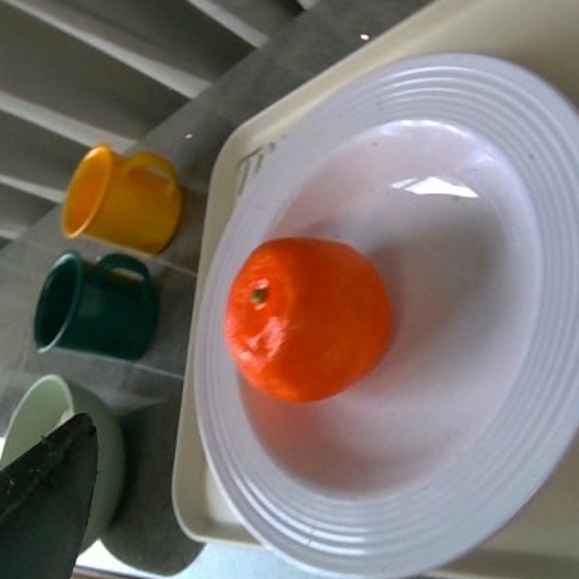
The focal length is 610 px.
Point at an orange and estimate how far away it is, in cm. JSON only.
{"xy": [307, 320], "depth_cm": 24.2}
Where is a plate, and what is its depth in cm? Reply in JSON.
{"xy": [448, 165], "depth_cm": 26.5}
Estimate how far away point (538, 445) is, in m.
0.183
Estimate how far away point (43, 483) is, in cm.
8.0
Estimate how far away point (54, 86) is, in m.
0.520
